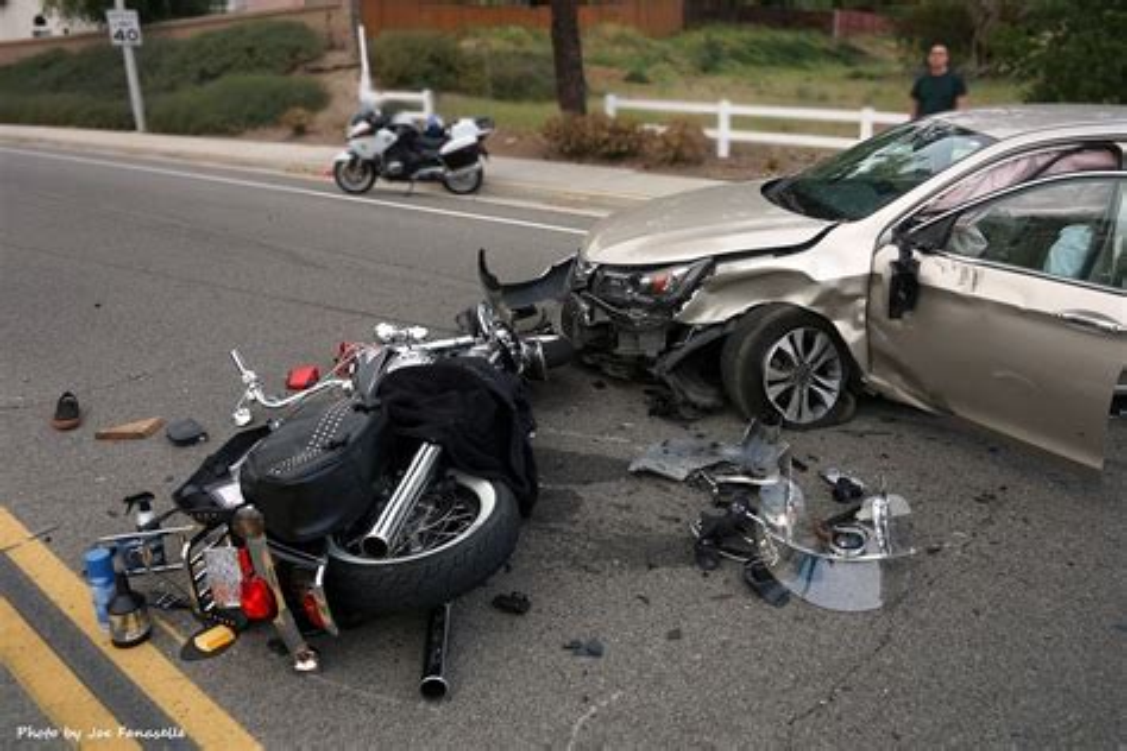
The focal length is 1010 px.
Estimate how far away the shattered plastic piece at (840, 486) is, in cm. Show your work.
Edge pixels: (819, 471), (865, 497)
Actual span ~ 23.4 cm
Span in the image = sqrt((865 - 819)**2 + (497 - 471)**2) = 53 px
Distance = focal length * actual span / span in the image = 1010 * 23.4 / 53 = 445.9 cm
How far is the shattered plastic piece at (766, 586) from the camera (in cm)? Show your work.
Edge pixels: (744, 563), (783, 606)
Actual span ~ 21.8 cm
Span in the image = sqrt((783 - 744)**2 + (606 - 563)**2) = 58 px
Distance = focal length * actual span / span in the image = 1010 * 21.8 / 58 = 379.6 cm
